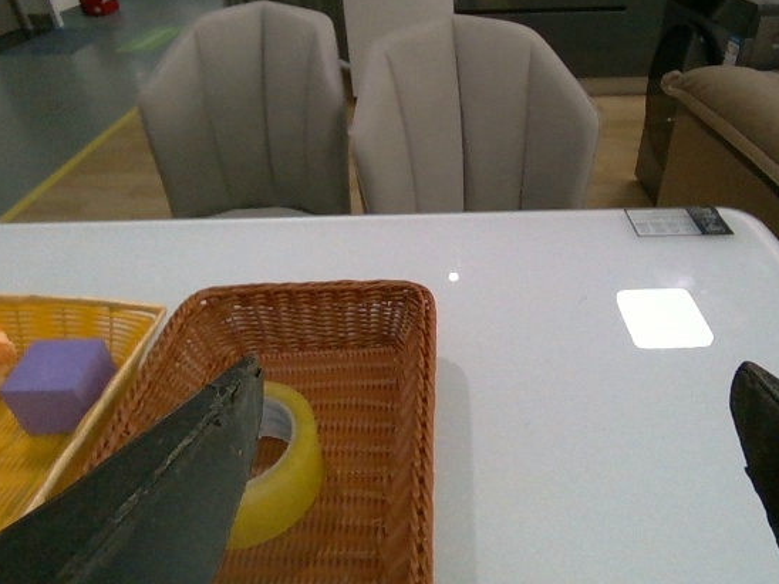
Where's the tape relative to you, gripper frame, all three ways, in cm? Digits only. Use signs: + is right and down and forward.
[-12.7, 27.0, 17.2]

